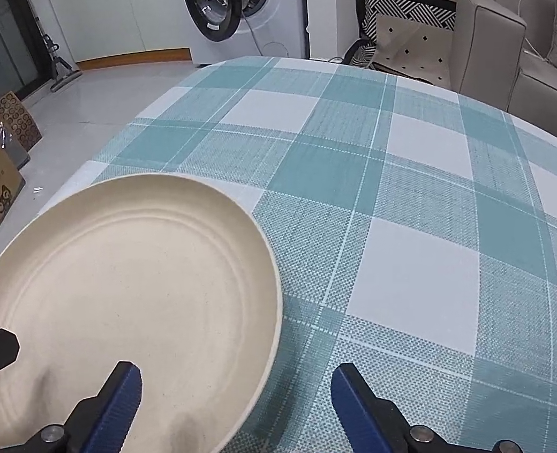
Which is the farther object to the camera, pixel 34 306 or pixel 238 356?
pixel 34 306

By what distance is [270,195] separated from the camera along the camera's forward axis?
222 mm

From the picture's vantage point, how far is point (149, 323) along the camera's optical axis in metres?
0.16

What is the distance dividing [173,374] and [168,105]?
0.29m

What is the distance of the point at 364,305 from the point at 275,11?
1.45 m

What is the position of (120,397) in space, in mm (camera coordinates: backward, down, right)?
(-79, 50, -46)

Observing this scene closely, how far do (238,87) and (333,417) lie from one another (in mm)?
334

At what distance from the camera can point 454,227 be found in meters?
0.20

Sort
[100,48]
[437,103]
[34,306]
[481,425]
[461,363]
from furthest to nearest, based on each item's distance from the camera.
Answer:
[100,48] → [437,103] → [34,306] → [461,363] → [481,425]

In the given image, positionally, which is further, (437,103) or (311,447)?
(437,103)

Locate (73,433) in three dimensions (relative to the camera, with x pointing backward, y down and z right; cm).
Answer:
(-5.8, 5.0, -5.1)

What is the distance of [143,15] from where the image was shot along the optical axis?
151.9cm

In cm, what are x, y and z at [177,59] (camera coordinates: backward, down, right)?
(-171.7, -102.3, -55.2)

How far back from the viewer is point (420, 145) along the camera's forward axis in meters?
0.26

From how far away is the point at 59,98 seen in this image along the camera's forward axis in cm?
169.4

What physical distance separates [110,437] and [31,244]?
17.7cm

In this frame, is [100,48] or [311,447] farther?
[100,48]

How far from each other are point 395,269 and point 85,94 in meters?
2.06

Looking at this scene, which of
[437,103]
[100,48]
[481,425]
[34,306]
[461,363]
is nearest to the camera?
[481,425]

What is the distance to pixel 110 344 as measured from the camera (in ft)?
0.49

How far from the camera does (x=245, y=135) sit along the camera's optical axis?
0.901 feet

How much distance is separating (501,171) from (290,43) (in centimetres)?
133.7

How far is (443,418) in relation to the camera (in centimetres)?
12.2
